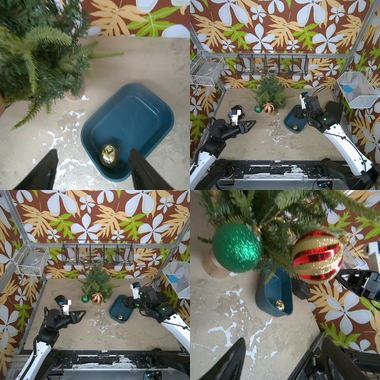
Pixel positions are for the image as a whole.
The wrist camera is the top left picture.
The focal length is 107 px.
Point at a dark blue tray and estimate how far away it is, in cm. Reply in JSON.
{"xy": [130, 115], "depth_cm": 36.1}
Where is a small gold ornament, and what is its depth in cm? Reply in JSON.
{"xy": [109, 156], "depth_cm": 28.5}
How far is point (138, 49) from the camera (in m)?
0.464
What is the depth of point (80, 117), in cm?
40.0
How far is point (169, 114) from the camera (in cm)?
28.4
